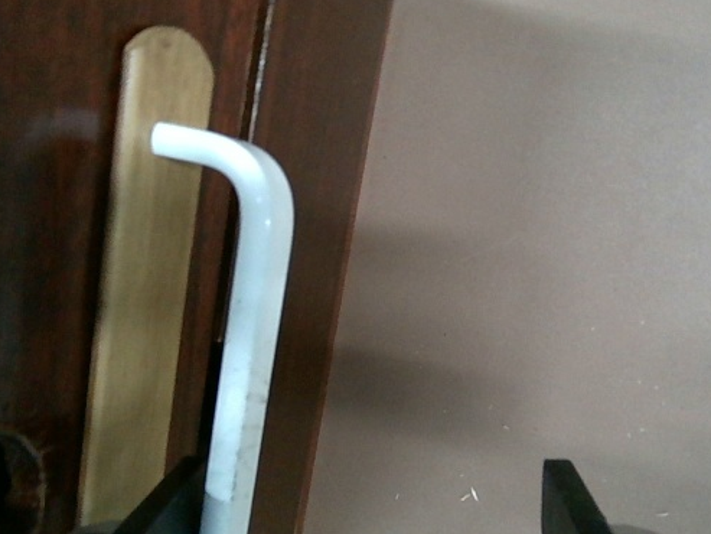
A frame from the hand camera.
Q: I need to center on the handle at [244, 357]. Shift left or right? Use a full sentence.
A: Relative to the end effector, the handle at [244, 357] falls on the left.
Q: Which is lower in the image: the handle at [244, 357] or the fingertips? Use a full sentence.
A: In the image, the fingertips appear lower than the handle at [244, 357].
